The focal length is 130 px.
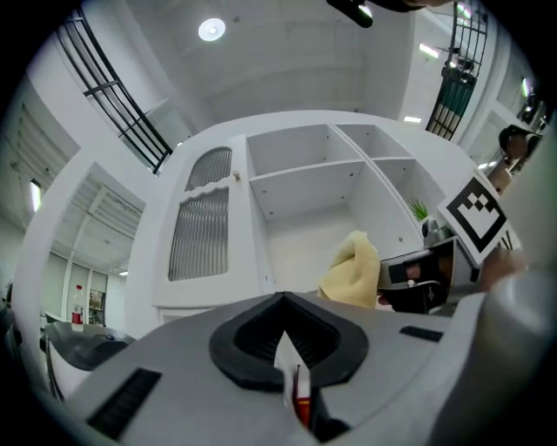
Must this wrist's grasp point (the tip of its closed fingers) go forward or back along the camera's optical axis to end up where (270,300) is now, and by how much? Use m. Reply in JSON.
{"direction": "back", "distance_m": 0.019}

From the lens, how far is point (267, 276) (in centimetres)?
32.0

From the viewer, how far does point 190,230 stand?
31.7cm

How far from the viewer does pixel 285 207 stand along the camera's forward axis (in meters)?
0.523

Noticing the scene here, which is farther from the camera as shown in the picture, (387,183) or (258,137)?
(258,137)

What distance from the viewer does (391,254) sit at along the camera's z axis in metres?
0.341

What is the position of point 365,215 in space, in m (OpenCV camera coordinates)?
(0.324, -0.036, 0.455)

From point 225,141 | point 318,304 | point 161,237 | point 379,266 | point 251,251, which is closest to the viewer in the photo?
point 318,304

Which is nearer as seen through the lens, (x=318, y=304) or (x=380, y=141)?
(x=318, y=304)

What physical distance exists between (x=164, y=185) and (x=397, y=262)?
1737mm

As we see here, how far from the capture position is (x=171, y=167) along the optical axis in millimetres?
1284

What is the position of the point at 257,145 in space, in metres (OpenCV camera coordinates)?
(-0.113, -0.379, 0.570)

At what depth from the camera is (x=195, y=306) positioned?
0.709ft

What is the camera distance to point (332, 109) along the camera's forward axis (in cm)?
262.6

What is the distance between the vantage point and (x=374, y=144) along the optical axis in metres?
0.576

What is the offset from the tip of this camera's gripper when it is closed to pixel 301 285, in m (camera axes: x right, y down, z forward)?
(0.067, 0.165, 0.339)

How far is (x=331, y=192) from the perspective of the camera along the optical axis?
1.619 ft

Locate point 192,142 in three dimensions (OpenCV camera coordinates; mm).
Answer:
(-1307, -1229, 1553)

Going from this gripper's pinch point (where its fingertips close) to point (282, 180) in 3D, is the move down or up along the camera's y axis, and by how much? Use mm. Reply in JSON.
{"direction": "up", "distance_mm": 192}

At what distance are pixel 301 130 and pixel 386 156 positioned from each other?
0.459 metres

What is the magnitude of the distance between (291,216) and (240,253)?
0.366 metres

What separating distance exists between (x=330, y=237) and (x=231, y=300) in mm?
432

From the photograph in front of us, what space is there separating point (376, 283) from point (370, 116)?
5.775 ft

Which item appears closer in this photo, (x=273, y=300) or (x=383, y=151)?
(x=273, y=300)

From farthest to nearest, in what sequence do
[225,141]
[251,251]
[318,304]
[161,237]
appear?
[225,141] → [161,237] → [251,251] → [318,304]

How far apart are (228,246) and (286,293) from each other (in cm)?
20.8

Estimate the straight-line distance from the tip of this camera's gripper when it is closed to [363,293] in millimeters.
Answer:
77
